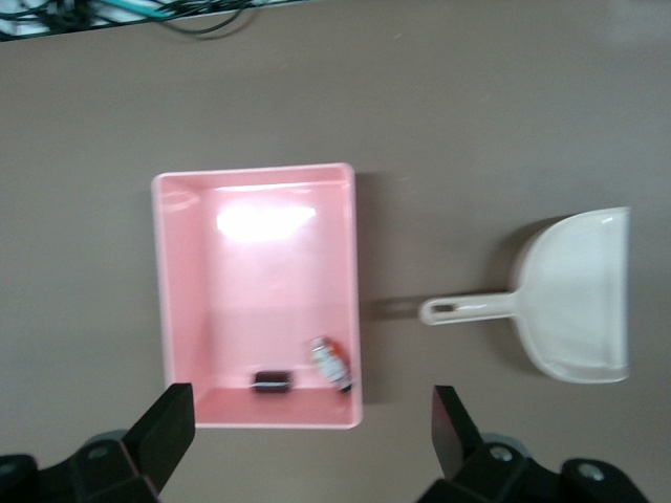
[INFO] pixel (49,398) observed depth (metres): 0.64
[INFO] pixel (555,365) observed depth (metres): 0.57
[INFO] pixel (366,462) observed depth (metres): 0.60
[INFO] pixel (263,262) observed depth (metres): 0.60
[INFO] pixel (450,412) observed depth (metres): 0.13
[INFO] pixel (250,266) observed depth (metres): 0.60
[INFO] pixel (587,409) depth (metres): 0.57
